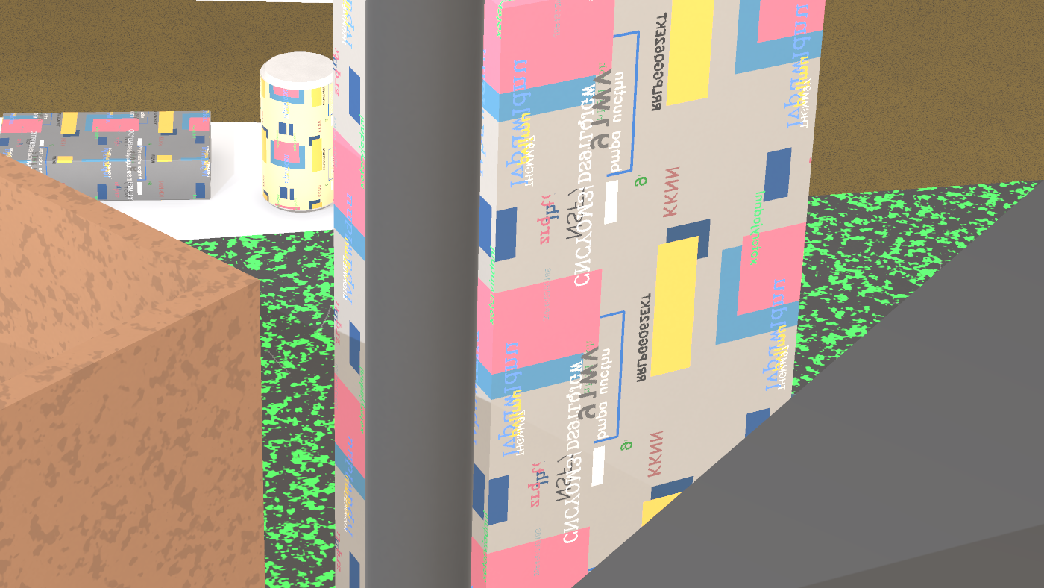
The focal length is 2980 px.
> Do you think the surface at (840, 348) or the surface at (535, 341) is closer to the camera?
the surface at (535, 341)
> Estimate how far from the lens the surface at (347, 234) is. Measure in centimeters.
about 60.7 cm
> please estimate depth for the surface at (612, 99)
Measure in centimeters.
about 53.7 cm
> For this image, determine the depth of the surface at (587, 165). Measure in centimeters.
about 54.2 cm
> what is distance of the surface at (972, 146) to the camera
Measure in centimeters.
about 268.3 cm
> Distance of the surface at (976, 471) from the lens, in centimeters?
about 38.5 cm
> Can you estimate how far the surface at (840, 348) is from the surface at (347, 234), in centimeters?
about 23.4 cm
